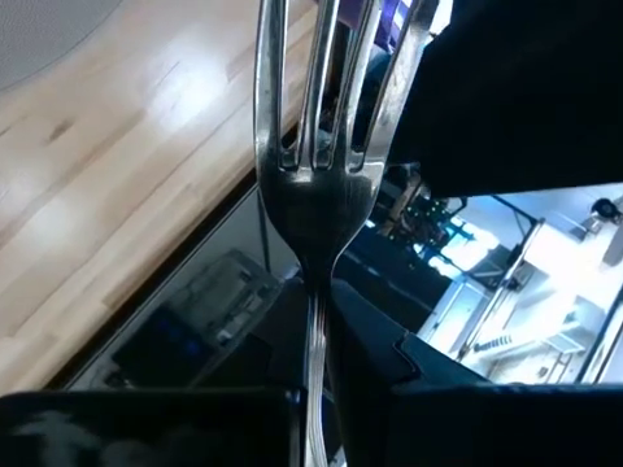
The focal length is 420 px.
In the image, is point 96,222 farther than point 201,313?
No

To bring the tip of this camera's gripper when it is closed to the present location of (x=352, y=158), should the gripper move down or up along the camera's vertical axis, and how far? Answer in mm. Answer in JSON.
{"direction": "up", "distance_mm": 35}

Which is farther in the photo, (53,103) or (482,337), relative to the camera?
(482,337)

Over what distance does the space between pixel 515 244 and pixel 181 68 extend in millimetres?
4646

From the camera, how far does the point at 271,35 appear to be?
0.312 ft

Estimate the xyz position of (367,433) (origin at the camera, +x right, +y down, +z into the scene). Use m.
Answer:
(0.009, 0.033, 0.071)

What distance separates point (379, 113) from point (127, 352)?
3.05 metres

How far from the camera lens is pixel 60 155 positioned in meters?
0.30

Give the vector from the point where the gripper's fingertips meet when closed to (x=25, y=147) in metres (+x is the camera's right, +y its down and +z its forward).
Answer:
(-0.197, -0.076, 0.161)

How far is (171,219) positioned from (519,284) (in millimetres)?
4626

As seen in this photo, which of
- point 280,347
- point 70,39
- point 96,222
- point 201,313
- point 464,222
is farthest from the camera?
point 464,222

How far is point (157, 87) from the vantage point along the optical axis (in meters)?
0.34

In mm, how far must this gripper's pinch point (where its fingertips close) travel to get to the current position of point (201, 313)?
3364

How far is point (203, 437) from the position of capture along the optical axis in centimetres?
3.3

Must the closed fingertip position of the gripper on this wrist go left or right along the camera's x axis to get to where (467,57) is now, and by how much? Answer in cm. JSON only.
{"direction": "right", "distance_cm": 3.5}

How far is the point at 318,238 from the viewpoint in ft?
0.34

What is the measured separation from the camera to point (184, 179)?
465 millimetres

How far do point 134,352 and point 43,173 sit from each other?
2.78 meters

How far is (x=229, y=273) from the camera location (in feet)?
11.37

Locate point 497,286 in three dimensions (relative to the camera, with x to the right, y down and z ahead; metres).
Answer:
(1.928, 0.546, 4.523)

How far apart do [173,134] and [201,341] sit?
2534mm

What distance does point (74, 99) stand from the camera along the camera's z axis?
282 mm

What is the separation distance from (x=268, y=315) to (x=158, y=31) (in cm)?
30.5

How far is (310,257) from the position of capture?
0.336 ft

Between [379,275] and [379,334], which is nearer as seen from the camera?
[379,334]

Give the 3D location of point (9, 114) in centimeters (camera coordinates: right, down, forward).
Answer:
(-18.8, -7.4, 24.8)

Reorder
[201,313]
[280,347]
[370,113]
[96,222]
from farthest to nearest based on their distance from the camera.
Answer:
[201,313]
[96,222]
[370,113]
[280,347]
